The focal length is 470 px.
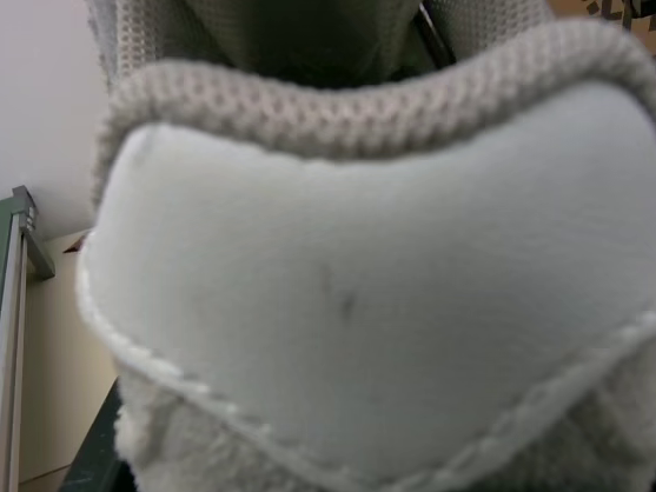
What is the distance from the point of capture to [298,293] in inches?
1.84

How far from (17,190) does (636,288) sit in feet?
2.178

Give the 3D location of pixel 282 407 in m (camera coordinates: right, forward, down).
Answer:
(-0.005, 0.050, 0.018)

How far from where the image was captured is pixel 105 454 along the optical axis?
6.4 cm

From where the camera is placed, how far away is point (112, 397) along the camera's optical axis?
7.3 cm

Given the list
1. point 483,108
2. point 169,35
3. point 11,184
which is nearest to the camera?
point 483,108

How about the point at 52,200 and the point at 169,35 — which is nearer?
the point at 169,35

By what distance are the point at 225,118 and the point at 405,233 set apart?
2.1cm

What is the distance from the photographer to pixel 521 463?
1.98 inches

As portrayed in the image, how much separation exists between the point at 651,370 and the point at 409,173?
0.124 feet

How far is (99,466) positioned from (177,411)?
0.065 ft

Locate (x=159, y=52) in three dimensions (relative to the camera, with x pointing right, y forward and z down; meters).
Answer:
(-0.023, 0.064, -0.027)

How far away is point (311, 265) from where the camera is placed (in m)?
0.046

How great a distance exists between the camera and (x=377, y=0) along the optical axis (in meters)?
0.073

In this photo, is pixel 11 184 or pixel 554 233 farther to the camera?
pixel 11 184

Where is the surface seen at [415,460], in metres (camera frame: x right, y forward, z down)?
(0.010, 0.050, 0.024)

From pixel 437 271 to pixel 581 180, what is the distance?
0.68 inches

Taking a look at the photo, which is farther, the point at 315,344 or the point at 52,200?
the point at 52,200

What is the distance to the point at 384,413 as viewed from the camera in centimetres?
4.9

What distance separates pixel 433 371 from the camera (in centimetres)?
4.8

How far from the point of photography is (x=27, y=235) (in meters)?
0.501

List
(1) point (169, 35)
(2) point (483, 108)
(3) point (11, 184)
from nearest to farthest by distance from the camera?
(2) point (483, 108) → (1) point (169, 35) → (3) point (11, 184)

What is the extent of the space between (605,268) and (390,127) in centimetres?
2.7
